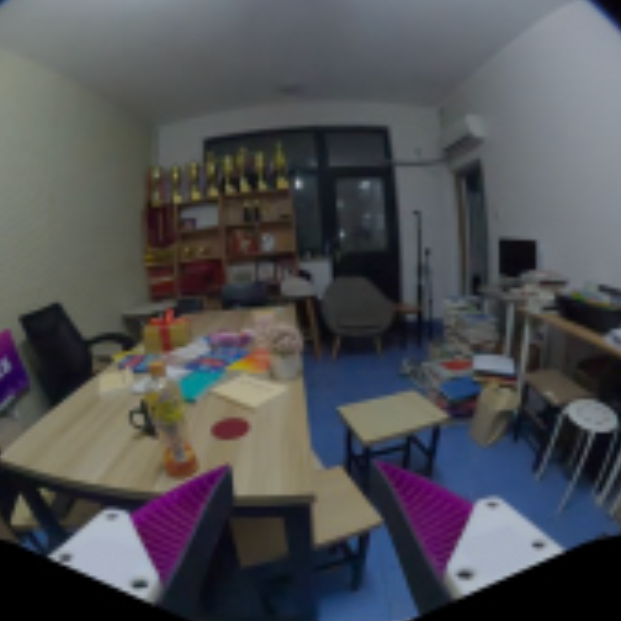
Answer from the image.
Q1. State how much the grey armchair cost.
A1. Can't tell from the photo.

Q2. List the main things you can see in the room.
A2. There is a wooden table with a bottle and colourful papers on it, a shelf with trophies, a grey armchair, a black office chair, stools, piles of books, a monitor and an air conditioner.

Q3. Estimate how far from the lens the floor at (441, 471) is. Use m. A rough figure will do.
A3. around 1.5 m

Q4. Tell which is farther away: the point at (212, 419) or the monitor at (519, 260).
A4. the monitor

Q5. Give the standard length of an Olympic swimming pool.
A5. An Olympic swimming pool is 50 metres long.

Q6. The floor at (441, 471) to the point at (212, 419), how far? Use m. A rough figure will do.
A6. around 1.3 m

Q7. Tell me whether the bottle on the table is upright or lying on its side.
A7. The bottle is standing upright.

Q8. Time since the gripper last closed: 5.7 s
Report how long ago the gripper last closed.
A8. The gripper last closed 5.7 seconds ago.

